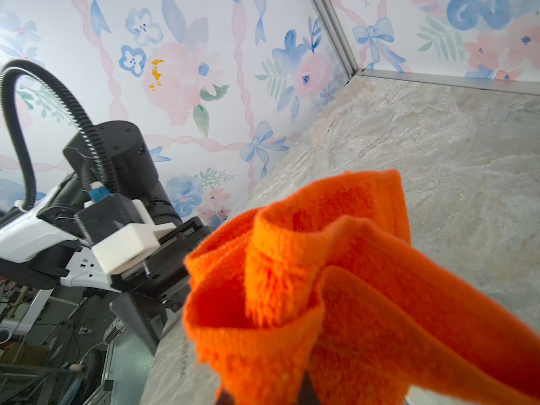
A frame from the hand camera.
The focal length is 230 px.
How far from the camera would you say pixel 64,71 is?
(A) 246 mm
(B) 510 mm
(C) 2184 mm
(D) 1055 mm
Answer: B
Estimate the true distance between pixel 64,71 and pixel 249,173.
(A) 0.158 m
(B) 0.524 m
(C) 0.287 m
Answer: B
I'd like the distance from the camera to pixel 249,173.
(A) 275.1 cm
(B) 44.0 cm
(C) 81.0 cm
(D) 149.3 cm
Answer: C
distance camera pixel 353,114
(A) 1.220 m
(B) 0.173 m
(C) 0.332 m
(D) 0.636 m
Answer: D
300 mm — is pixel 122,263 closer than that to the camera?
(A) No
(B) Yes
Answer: B
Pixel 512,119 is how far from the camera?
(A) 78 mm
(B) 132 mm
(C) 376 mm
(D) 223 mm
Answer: C
